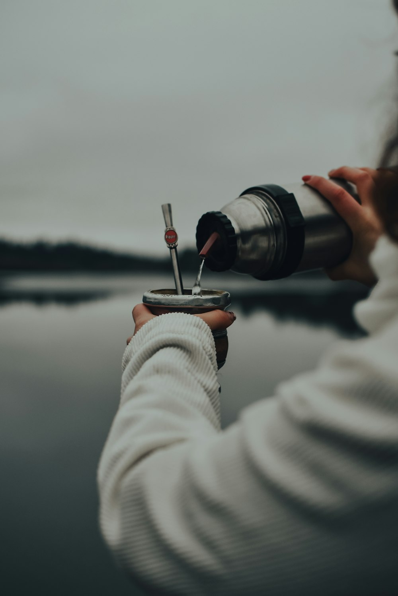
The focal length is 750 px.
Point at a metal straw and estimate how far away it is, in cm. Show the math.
Position in the image: (172, 245)
Opposite edges: (165, 202), (181, 294)
Span in the image = √((181 − 165)² + (294 − 202)²) = 93 px
Actual span ≈ 11.1 cm
Depth = focal length × actual span / span in the image = 750 × 11.1 / 93 = 89.5 cm
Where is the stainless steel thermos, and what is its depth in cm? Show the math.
Position in the image: (276, 232)
Opposite edges: (196, 239), (346, 226)
Span in the image = √((346 − 196)² + (239 − 226)²) = 151 px
Actual span ≈ 16.2 cm
Depth = focal length × actual span / span in the image = 750 × 16.2 / 151 = 80.5 cm
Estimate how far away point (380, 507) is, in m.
0.496
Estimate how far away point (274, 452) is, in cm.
51.4
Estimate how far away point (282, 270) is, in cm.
82.7
